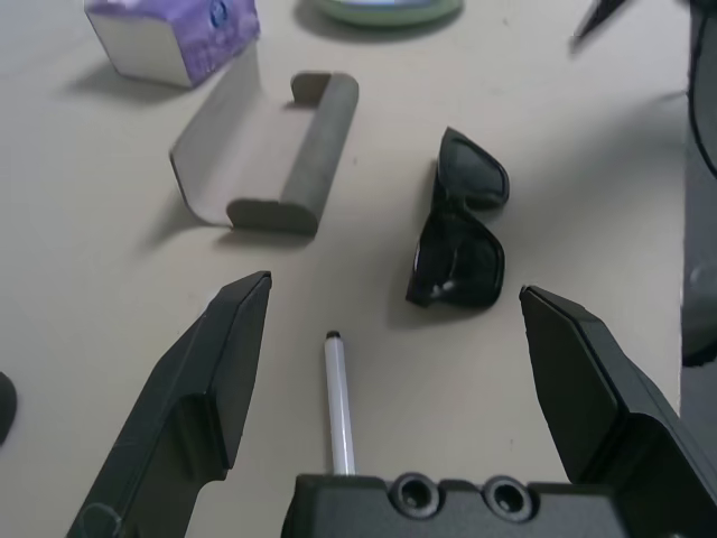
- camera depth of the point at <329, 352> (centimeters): 22.9
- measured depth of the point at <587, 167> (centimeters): 31.7
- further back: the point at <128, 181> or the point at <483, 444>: point at <128, 181>
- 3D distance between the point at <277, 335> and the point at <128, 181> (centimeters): 18.6
